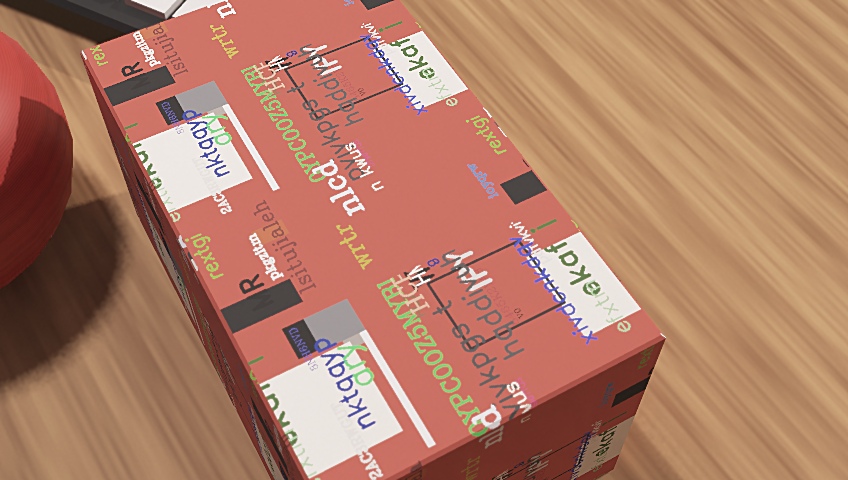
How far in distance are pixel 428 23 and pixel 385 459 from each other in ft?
0.661

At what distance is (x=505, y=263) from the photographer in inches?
8.93

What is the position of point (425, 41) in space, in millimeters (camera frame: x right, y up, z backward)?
(0, 49, -264)

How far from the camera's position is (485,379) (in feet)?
0.692

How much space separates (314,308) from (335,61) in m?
0.070

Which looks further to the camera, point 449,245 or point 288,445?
point 449,245

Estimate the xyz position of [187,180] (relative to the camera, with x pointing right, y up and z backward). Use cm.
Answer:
(-5.3, 1.3, -23.8)

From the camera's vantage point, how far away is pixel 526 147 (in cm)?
33.5

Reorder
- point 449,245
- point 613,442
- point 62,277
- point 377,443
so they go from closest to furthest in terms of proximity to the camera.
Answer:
point 377,443
point 449,245
point 613,442
point 62,277

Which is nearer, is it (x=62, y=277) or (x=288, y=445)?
(x=288, y=445)

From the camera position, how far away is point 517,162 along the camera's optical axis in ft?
0.796

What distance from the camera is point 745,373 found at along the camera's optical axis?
291mm

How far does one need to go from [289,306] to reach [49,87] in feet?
0.359

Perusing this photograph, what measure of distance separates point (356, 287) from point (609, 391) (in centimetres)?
5.7

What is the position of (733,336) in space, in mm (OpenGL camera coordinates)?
(86, -27, -297)

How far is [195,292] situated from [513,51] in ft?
0.522

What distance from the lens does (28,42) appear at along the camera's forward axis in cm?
35.9

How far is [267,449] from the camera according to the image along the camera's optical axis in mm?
244

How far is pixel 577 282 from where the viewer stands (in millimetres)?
224

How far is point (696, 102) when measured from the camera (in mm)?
347

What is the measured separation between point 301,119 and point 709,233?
13.5 cm

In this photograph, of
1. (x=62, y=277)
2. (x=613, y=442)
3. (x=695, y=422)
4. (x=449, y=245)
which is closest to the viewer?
(x=449, y=245)
